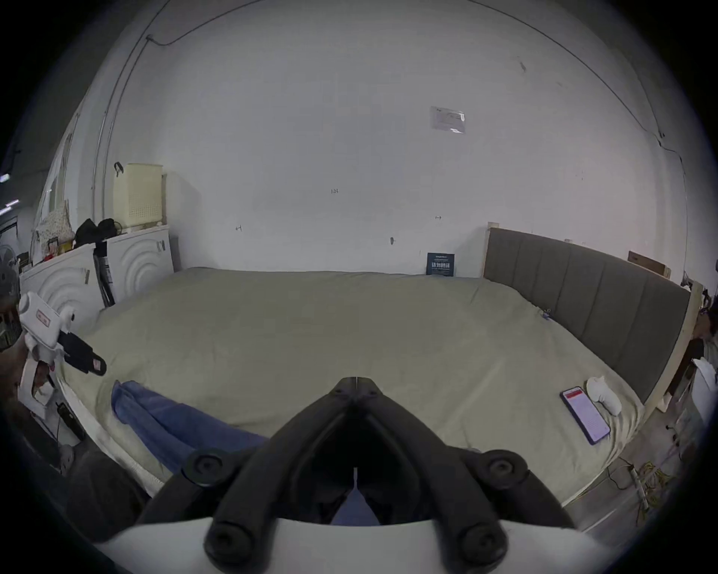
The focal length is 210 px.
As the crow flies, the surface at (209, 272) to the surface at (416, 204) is 134.2 cm.
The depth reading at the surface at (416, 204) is 113.7 cm.
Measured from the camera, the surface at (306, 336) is 54.8 cm away.
